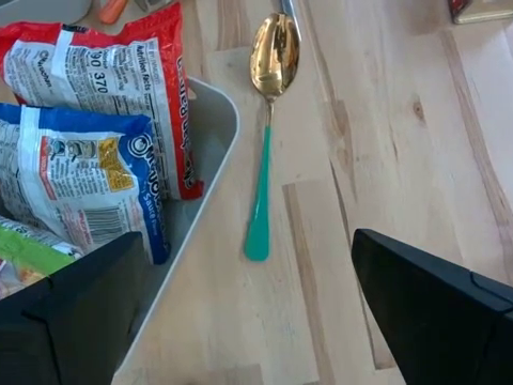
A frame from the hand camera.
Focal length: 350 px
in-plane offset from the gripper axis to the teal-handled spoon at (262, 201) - right: 2.1 cm, then down: 5.4 cm
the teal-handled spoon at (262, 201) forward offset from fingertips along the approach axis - 17.0 cm
